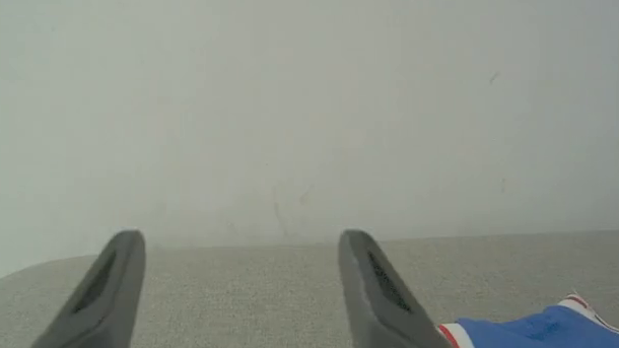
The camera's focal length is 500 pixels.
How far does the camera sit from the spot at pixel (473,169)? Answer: It's 0.592 meters away.
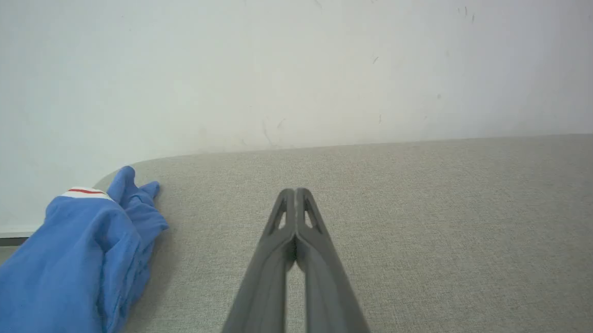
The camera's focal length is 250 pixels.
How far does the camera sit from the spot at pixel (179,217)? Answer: It's 0.317 meters away.
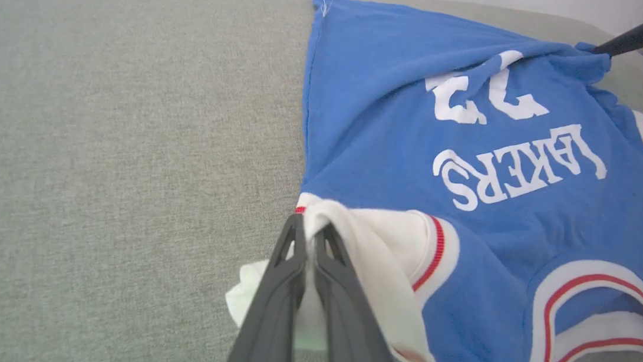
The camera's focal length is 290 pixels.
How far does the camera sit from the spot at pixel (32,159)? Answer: It's 0.160 meters away.
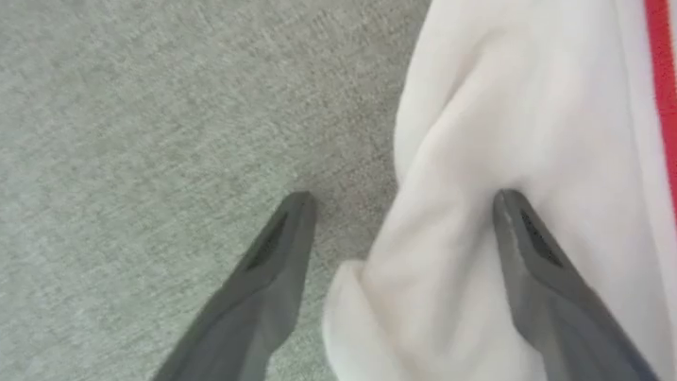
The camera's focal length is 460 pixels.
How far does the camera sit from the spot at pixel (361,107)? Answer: It's 0.098 meters away.
